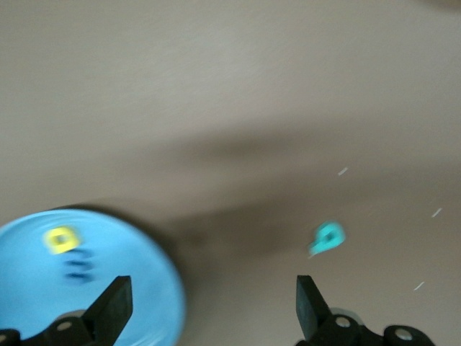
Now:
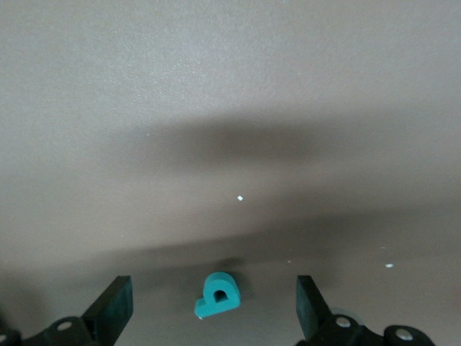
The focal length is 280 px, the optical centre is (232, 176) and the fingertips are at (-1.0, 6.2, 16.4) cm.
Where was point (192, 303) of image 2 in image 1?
[304, 246]
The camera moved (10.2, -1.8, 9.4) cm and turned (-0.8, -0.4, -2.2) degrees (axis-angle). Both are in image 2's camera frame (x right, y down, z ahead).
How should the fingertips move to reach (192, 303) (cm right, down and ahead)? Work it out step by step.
Same point in image 1: (304, 246)
Lens distortion: small
With the camera's turn undone = (304, 246) rotated by (0.8, 0.4, 2.2) degrees = (303, 245)
Shift in x = 303 - 192 = 111 px
Pixels from centre = 303 - 232 = 71 px
Depth = (focal length * move right - pixels from centre * move ahead) / shift = (280 * 10.2 - 71 * 9.4) / 111 = (2856 - 667.4) / 111 = 2188.6 / 111 = 19.7 cm
Right of the camera = (x - centre x) * depth / focal length = (192 - 232) * 19.7 / 280 = -2.8 cm
Down from the camera = (y - centre y) * depth / focal length = (303 - 176) * 19.7 / 280 = 8.9 cm
Offset = (right, down, depth) - fingertips = (-2.8, 8.9, 19.7) - (-1.0, 6.2, 16.4) = (-1.8, 2.7, 3.3) cm
Between the fingers? no
